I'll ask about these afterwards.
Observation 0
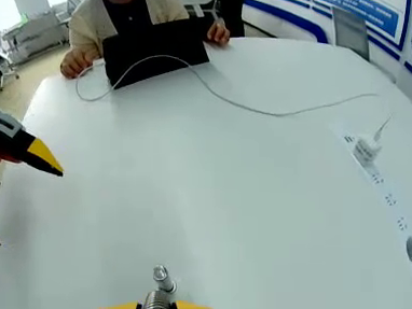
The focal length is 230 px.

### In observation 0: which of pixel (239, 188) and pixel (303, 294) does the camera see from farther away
Pixel (239, 188)

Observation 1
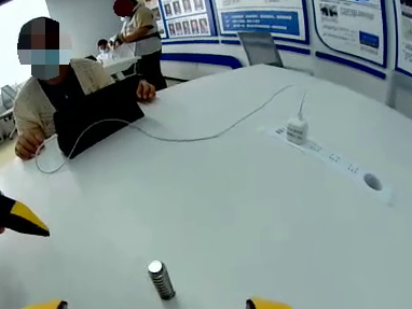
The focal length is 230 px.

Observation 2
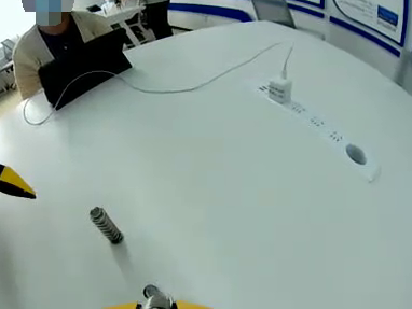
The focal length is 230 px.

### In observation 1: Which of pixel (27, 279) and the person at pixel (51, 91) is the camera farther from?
The person at pixel (51, 91)

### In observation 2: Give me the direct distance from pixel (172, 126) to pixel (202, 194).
Approx. 13.7 cm

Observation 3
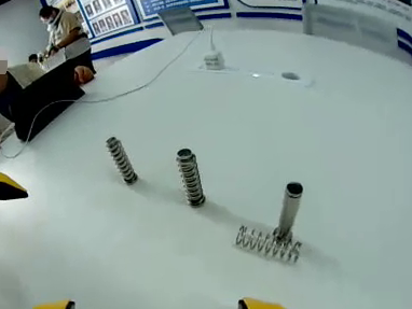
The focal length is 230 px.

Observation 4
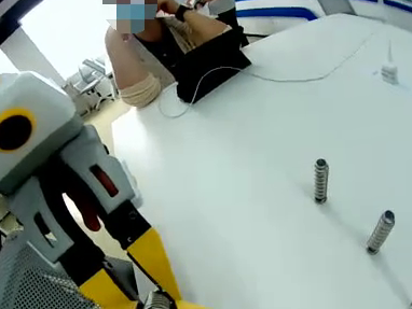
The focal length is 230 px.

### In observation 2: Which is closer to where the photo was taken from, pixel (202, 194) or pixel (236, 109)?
Pixel (202, 194)

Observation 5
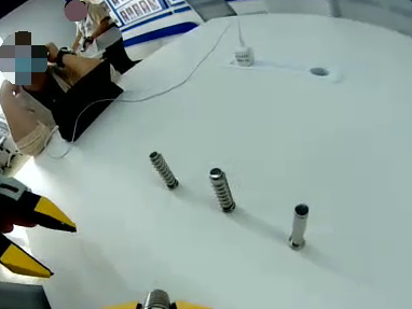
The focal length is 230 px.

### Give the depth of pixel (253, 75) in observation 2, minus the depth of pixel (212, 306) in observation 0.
29.8 cm

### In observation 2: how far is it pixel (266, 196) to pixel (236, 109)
Approx. 17.5 cm

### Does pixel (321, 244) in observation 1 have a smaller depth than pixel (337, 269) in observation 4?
Nope

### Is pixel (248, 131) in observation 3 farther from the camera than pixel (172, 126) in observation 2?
Nope

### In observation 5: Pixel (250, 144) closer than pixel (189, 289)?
Nope

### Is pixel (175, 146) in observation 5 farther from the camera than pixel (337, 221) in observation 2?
Yep

